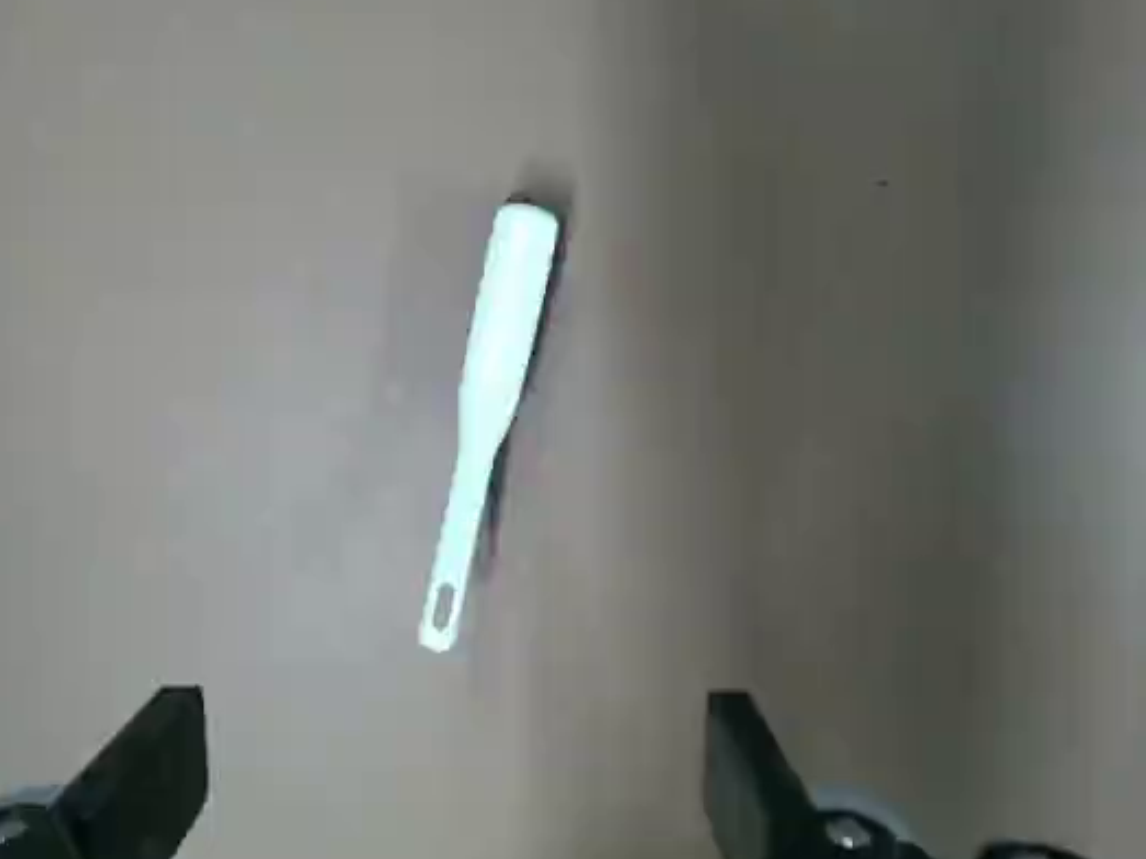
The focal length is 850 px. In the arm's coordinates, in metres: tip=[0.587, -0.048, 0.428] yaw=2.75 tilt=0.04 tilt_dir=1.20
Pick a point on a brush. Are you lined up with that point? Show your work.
Brush: at (487, 404)
Going straight down, the gripper lands at: (502, 405)
Error right in the image ≈ -0.009 m
Error up in the image ≈ 0.001 m
Image right, in the arm's axes = (cos(yaw), sin(yaw)) = (cos(2.75), sin(2.75)) = (-0.924, 0.382)
Image up, in the arm's axes = (-sin(yaw), cos(yaw)) = (-0.382, -0.924)
Move = error right × image right + error up × image up = -0.009 × (-0.924, 0.382) + 0.001 × (-0.382, -0.924) = (0.008, -0.004) m
Goal = tip + move = (0.587, -0.048) + (0.008, -0.004) = (0.595, -0.052) m
Distance to move = √(0.008² + (-0.004)²) = 0.009 m
Lined up (within 0.02 m)? 0.009 < 0.02, so yes
